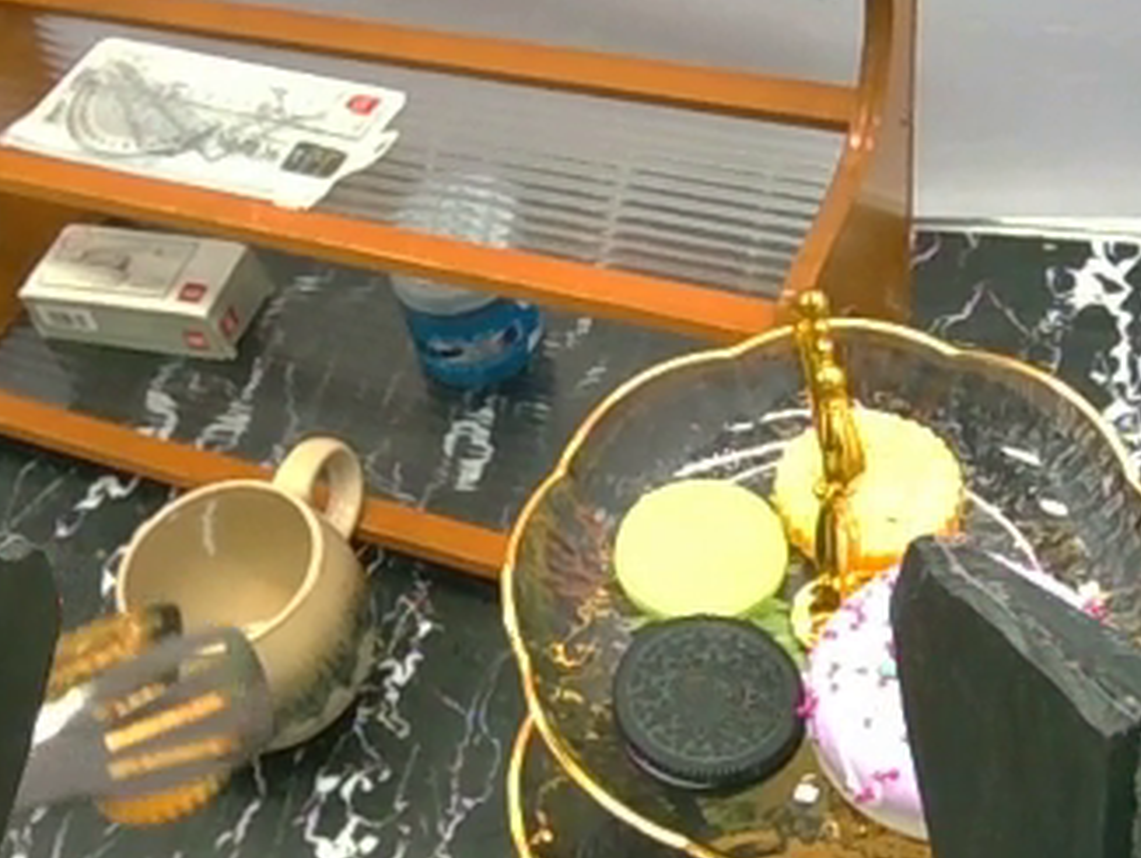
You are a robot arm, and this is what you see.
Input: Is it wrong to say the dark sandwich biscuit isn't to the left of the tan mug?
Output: no
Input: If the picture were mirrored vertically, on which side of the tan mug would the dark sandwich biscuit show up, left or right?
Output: right
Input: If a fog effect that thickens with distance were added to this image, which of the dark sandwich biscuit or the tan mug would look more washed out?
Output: the tan mug
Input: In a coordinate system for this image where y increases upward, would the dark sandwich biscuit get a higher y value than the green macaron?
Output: no
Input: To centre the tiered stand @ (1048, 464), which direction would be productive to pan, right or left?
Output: right
